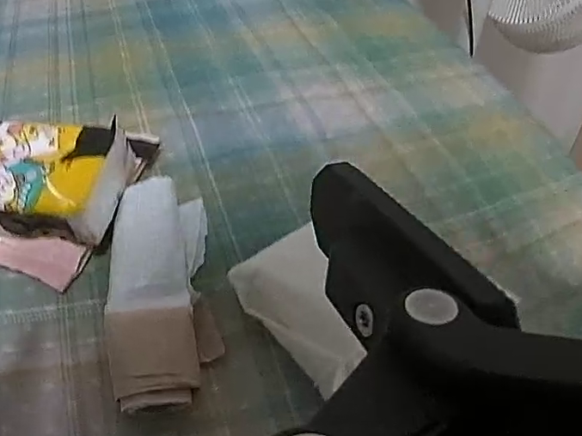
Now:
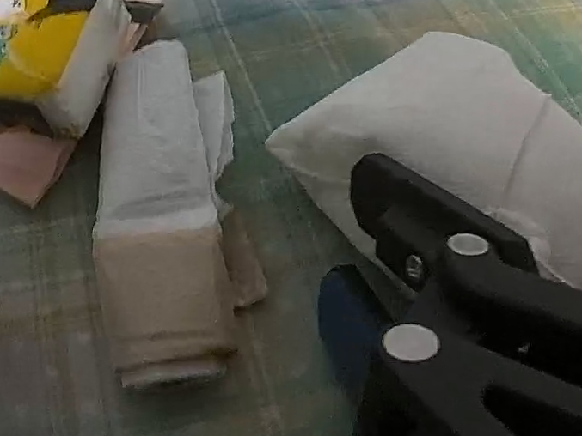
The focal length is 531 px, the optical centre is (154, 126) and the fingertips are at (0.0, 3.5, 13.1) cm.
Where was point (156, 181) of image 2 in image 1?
[148, 274]
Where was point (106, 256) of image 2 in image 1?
[112, 324]
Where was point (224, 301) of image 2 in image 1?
[192, 355]
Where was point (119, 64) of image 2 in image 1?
[125, 192]
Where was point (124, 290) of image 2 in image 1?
[123, 346]
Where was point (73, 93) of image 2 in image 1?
[93, 213]
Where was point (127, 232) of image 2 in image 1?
[127, 308]
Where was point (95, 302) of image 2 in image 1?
[104, 358]
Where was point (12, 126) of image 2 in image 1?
[47, 234]
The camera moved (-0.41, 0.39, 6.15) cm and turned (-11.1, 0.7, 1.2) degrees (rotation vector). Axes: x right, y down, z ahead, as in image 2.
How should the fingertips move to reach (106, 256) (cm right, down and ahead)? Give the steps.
In image 1: (112, 324)
Lens distortion: too large to triangulate
Depth by eye ≈ 12.0 cm
Right of the camera = (x − centre x) × depth ÷ focal length = (106 − 154) × 12.0 ÷ 531 = -1.1 cm
Down from the camera = (y − centre y) × depth ÷ focal length = (256 − 126) × 12.0 ÷ 531 = 2.9 cm
Offset = (right, down, depth) − fingertips = (-1.1, 2.9, 12.0) − (0.0, 3.5, 13.1) = (-1.1, -0.6, -1.1) cm
Is that point where the fingertips would close? yes
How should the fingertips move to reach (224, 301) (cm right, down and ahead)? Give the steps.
In image 1: (192, 355)
Lens distortion: too large to triangulate
Depth by eye ≈ 11.3 cm
Right of the camera ≈ 1.6 cm
Down from the camera ≈ 3.9 cm
Offset = (right, down, depth) − fingertips = (1.6, 3.9, 11.3) − (0.0, 3.5, 13.1) = (1.6, 0.4, -1.8) cm
Is that point where the fingertips would close? yes
